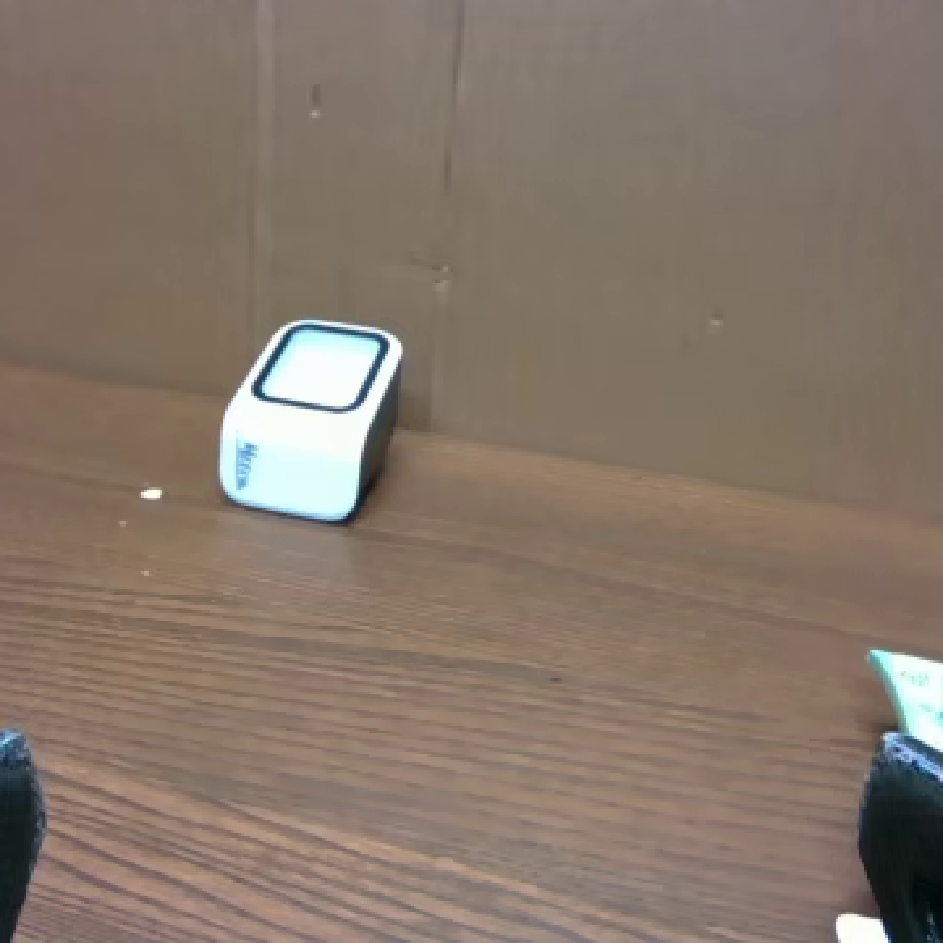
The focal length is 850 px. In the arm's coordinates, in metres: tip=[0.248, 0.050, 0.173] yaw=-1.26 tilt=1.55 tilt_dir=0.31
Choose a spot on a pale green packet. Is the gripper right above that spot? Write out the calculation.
Pale green packet: at (928, 682)
Going straight down, the gripper lands: below the image
Error right in the image: about 0.216 m
Error up in the image: about 0.215 m
Image right, in the arm's axes = (cos(yaw), sin(yaw)) = (cos(-1.26), sin(-1.26)) = (0.306, -0.952)
Image up, in the arm's axes = (-sin(yaw), cos(yaw)) = (0.952, 0.306)
Move = error right * image right + error up * image up = 0.216 * (0.306, -0.952) + 0.215 * (0.952, 0.306) = (0.271, -0.140) m
Target = tip + move = (0.248, 0.050) + (0.271, -0.140) = (0.519, -0.090) m
Distance to move = sqrt(0.271^2 + (-0.140)^2) = 0.305 m
Lined up (within 0.02 m)? 0.305 >= 0.02, so no
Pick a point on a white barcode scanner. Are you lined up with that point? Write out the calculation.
White barcode scanner: at (310, 415)
Going straight down, the gripper lands: below the image
Error right in the image: about -0.075 m
Error up in the image: about 0.405 m
Image right, in the arm's axes = (cos(yaw), sin(yaw)) = (cos(-1.26), sin(-1.26)) = (0.306, -0.952)
Image up, in the arm's axes = (-sin(yaw), cos(yaw)) = (0.952, 0.306)
Move = error right * image right + error up * image up = -0.075 * (0.306, -0.952) + 0.405 * (0.952, 0.306) = (0.363, 0.195) m
Target = tip + move = (0.248, 0.050) + (0.363, 0.195) = (0.611, 0.245) m
Distance to move = sqrt(0.363^2 + 0.195^2) = 0.412 m
Lined up (within 0.02 m)? 0.412 >= 0.02, so no
